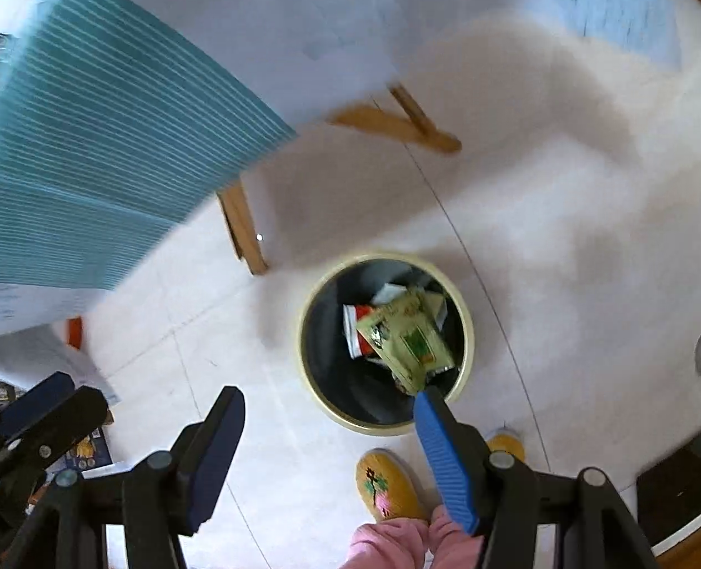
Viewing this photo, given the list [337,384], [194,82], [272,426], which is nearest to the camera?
[194,82]

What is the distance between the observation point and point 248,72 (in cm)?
13.6

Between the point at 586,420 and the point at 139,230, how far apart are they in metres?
0.74

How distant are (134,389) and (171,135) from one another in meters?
1.09

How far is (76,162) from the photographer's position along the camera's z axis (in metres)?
0.12

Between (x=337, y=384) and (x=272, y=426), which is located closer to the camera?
(x=337, y=384)

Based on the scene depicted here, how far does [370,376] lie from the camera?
0.57 metres

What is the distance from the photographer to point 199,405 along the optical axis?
2.675ft

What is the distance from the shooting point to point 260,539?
71.9cm

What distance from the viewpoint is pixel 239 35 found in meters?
0.11

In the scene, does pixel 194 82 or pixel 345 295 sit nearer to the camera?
pixel 194 82

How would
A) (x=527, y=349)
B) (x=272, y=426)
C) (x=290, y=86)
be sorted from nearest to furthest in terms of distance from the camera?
1. (x=290, y=86)
2. (x=527, y=349)
3. (x=272, y=426)

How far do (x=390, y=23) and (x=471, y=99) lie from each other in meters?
0.62

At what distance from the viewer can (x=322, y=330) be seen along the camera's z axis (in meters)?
0.49

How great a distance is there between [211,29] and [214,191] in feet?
0.40

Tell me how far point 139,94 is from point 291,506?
86.1 cm

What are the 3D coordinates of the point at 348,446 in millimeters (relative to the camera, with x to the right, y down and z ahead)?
(-2, 344, 665)

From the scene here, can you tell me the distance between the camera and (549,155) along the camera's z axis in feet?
1.88

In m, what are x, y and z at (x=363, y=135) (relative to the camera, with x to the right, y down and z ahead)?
(0.033, -0.335, 0.713)

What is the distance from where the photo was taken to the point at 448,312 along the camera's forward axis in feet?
1.72

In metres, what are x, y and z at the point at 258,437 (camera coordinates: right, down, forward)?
(-0.221, 0.369, 0.742)

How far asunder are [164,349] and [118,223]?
82.5 cm

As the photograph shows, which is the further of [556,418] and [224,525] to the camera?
[224,525]
